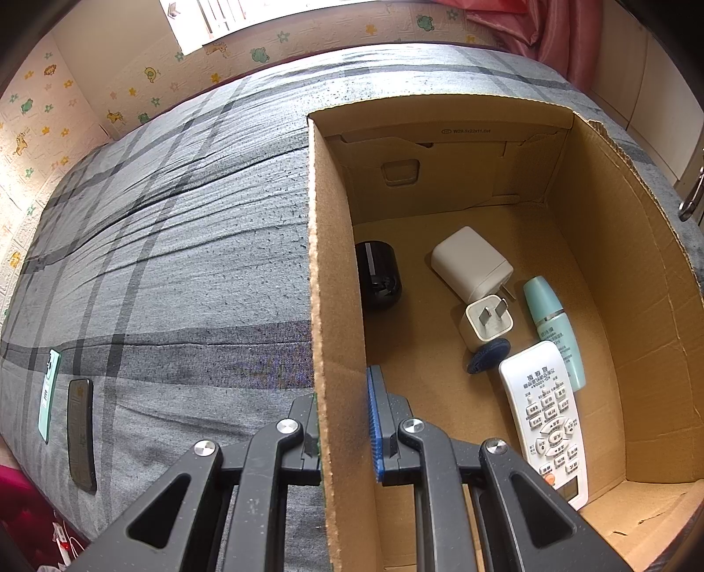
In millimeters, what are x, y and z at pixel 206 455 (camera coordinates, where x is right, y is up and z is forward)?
(-41, -43, 62)

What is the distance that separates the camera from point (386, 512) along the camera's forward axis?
5.40 inches

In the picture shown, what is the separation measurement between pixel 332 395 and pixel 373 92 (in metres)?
0.501

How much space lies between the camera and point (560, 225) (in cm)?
19.1

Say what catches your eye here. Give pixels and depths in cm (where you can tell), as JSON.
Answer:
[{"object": "dark phone", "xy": [82, 436]}, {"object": "white remote", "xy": [546, 418], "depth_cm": 12.2}, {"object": "teal phone", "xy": [49, 396]}, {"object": "small white plug", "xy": [486, 323], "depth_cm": 15.1}, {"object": "teal bottle", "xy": [557, 330], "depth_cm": 14.3}, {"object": "blue disc", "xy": [489, 355], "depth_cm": 15.1}]

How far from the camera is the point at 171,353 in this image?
0.704 ft

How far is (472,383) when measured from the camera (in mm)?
163

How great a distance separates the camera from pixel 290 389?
0.183 meters

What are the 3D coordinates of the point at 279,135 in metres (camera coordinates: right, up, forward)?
(-0.104, 0.260, 0.350)

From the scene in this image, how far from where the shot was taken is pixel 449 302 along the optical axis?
18.9cm

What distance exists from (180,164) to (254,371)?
448 millimetres

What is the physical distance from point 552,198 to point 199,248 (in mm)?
377

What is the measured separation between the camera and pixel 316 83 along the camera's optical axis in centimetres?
43.5

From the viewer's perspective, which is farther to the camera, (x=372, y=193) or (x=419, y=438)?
(x=372, y=193)

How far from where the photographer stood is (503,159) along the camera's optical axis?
0.563 ft

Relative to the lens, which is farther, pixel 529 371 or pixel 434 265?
pixel 434 265

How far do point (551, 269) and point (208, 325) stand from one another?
305mm
